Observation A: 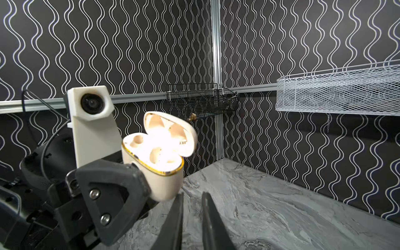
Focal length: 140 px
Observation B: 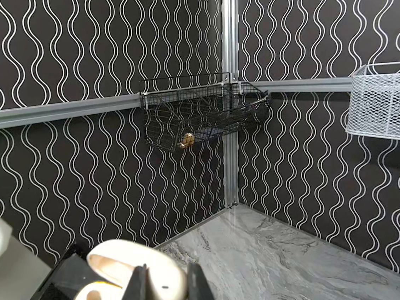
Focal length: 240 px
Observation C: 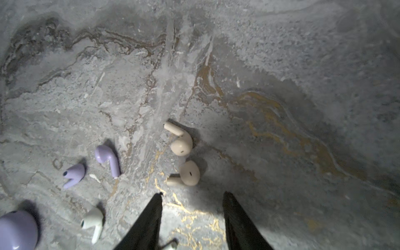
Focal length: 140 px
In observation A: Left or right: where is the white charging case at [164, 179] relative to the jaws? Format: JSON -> {"estimate": "left"}
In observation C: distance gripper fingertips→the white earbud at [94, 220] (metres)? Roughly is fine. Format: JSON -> {"estimate_m": 0.10}
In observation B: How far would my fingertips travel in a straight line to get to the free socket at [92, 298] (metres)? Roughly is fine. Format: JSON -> {"estimate_m": 0.05}
